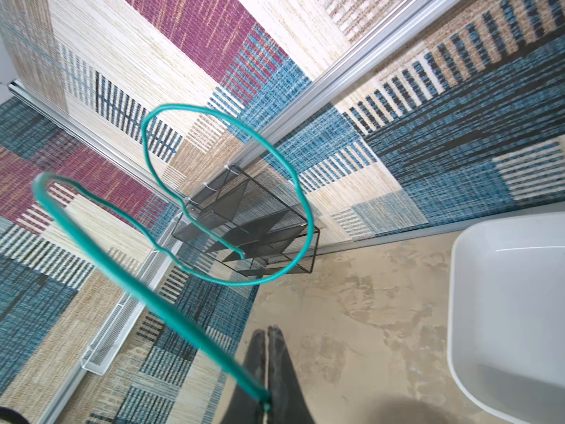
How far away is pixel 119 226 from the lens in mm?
724

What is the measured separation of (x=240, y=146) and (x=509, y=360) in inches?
22.24

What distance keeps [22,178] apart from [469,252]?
1041 millimetres

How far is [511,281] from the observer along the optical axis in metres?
0.39

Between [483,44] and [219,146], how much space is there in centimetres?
48.5

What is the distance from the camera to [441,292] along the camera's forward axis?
0.45 meters

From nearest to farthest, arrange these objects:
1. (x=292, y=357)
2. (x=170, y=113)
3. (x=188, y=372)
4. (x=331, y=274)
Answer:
1. (x=170, y=113)
2. (x=292, y=357)
3. (x=331, y=274)
4. (x=188, y=372)

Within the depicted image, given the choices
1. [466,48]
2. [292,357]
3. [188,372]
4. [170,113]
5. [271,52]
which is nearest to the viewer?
[466,48]

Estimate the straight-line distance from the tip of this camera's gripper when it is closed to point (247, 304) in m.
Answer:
0.91

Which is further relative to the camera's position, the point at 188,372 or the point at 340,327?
the point at 188,372

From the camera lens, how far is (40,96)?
2.080 ft

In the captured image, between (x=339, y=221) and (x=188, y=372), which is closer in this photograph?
(x=339, y=221)

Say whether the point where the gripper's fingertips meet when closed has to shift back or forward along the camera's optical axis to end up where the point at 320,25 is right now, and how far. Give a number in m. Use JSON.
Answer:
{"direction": "forward", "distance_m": 0.233}

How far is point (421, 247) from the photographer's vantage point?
52.5 centimetres

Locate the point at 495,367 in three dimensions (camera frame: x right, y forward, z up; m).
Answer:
(0.290, 0.349, -0.199)

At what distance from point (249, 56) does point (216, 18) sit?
66 mm

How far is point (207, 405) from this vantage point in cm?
77.1

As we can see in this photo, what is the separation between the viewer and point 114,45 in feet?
1.40

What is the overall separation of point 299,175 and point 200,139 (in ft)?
0.84

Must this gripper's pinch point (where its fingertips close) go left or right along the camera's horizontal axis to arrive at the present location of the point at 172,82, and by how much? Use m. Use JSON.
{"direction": "left", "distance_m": 0.214}

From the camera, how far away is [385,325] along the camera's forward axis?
0.49 meters

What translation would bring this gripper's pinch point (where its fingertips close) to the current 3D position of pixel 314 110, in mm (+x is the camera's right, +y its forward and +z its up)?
(55, 275, 196)

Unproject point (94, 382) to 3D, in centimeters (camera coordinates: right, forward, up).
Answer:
(-50.4, 60.9, -42.8)

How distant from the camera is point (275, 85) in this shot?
41.5 cm

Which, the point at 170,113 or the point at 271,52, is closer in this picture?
the point at 271,52

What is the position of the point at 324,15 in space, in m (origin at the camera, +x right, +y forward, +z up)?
(0.054, 0.317, 0.244)

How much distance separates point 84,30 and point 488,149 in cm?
73.6
